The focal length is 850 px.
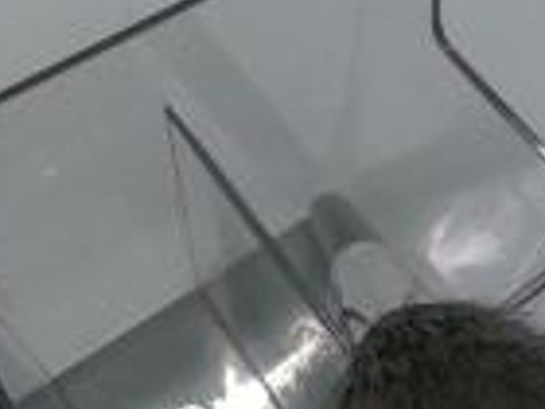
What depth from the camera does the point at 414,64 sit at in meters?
0.145

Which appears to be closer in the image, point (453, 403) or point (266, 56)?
point (453, 403)

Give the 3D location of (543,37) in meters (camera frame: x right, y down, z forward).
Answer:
(0.081, -0.050, 0.246)

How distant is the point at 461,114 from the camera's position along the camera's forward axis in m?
0.140

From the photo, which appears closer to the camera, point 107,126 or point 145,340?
point 107,126

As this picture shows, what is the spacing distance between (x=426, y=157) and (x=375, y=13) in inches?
1.18

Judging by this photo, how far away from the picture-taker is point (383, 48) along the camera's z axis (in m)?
0.150

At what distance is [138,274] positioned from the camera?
7.49 inches

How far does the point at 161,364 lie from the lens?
200mm

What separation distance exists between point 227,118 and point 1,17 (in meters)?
0.122

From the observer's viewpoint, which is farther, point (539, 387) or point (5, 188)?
point (5, 188)

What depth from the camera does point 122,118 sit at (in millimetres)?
135

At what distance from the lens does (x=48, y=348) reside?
0.195 m

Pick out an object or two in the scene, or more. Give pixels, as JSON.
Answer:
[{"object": "clear acrylic organiser", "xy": [251, 294]}]

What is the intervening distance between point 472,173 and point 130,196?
0.062 m

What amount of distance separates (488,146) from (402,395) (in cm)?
7.9

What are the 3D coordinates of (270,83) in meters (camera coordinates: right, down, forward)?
(0.000, -0.022, 0.152)

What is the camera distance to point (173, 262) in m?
0.199
